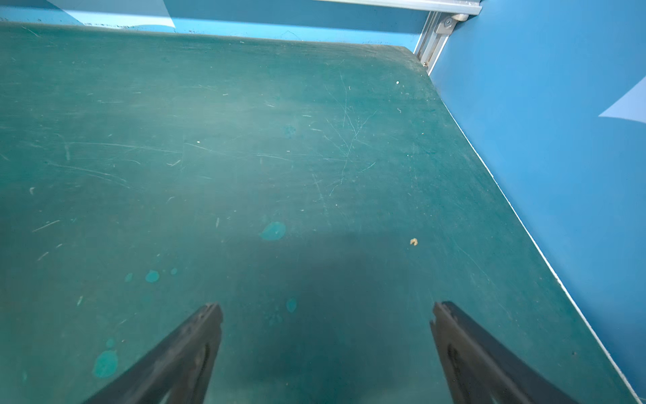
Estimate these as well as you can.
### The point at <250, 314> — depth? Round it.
Approx. 0.16 m.

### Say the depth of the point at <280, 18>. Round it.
Approx. 0.35 m.

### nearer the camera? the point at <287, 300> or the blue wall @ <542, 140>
The point at <287, 300>.

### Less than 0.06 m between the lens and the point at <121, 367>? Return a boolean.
False

